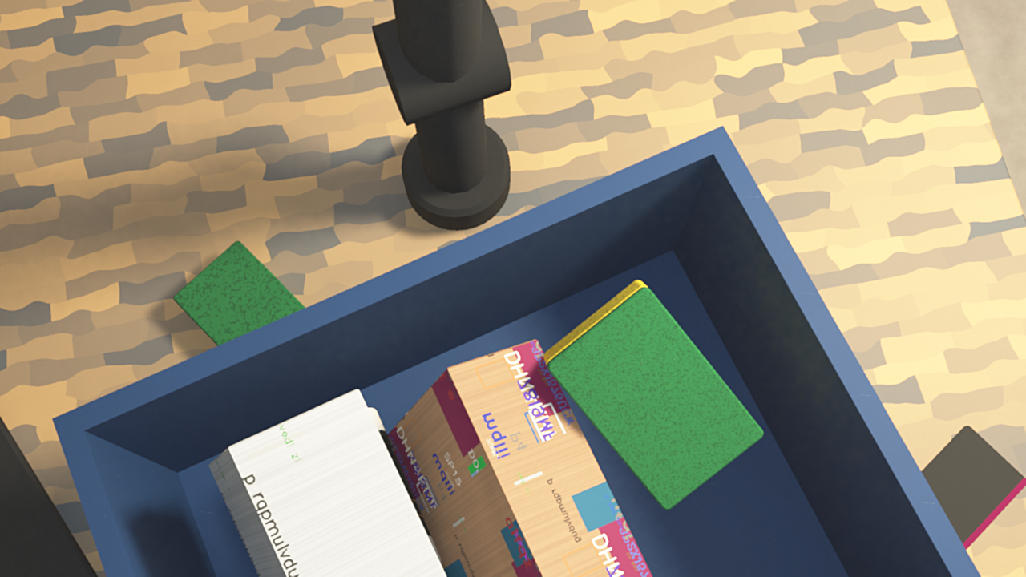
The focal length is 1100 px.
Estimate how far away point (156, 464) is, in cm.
69.1
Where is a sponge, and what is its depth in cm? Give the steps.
Position in the image: (652, 395)
Edges: (589, 317), (714, 473)
Size in pixels = √((714 - 589)² + (473 - 317)²) = 200 px
Real size ≈ 10.9 cm
Distance from the camera = focal length · real size / size in pixels = 1100 · 10.9 / 200 = 60.0 cm
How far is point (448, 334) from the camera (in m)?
0.72
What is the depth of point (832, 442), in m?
0.64
